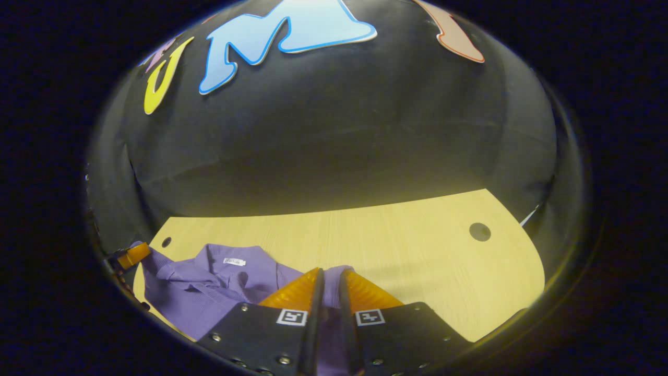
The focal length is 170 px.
### Camera-to-pixel (428,129) range in centimetres? No need to be exact.
Roughly 24 centimeters

### what is distance of pixel (384,216) to the camera
[centimetres] No need to be exact.
Roughly 32 centimeters

### How far is pixel (271,244) located from pixel (384,216) in centimetres? No need to be exact.
Roughly 23 centimeters

